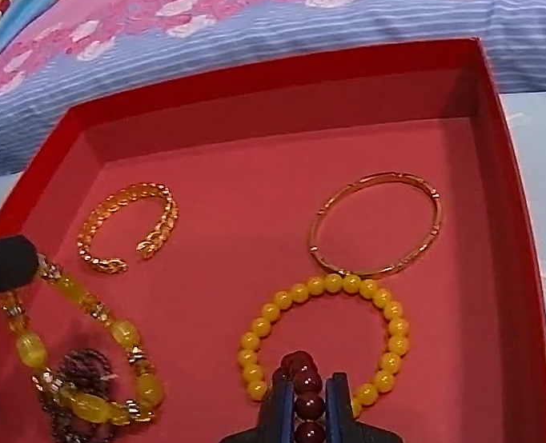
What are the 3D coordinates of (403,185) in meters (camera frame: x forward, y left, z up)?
(0.225, -0.060, 0.017)

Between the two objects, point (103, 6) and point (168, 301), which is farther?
point (103, 6)

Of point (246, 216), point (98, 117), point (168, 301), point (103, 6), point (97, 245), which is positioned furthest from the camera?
point (103, 6)

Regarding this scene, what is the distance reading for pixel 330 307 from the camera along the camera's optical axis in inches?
7.58

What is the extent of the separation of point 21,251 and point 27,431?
3.62 inches

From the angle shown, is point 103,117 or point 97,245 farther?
point 103,117

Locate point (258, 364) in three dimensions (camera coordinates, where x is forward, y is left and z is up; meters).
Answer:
(0.182, 0.006, -0.053)

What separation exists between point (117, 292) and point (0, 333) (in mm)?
68

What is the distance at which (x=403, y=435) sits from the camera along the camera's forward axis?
0.486 feet

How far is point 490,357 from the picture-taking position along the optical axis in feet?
0.52

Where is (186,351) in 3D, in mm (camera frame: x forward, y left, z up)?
(199, 37, -53)

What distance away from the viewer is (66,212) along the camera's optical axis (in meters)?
0.28

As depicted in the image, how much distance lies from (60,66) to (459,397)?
1.288 feet

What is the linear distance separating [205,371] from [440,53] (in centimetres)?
18.1

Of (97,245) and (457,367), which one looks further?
(97,245)

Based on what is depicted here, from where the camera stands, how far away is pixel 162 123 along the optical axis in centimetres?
28.9

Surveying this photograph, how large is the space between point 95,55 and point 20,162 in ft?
0.41

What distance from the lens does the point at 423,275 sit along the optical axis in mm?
189

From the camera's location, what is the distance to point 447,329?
0.17 metres

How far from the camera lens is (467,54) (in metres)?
0.22

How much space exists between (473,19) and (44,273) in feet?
0.88

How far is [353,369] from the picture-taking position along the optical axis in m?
0.17

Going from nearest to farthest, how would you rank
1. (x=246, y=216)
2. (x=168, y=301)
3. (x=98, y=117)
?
(x=168, y=301) → (x=246, y=216) → (x=98, y=117)
